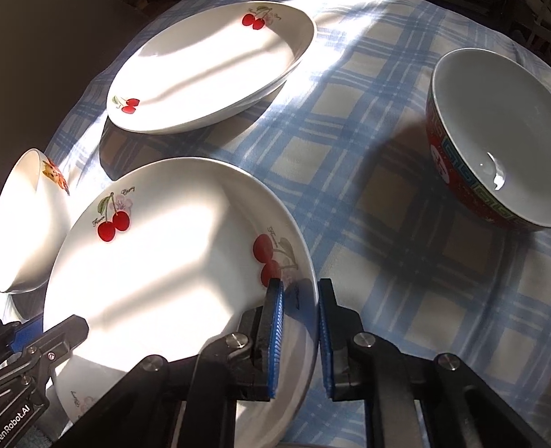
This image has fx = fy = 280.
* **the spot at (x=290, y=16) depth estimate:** 203 mm.
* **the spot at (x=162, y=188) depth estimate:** 161 mm.
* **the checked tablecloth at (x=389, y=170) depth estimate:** 147 mm.
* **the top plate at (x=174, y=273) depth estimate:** 157 mm.
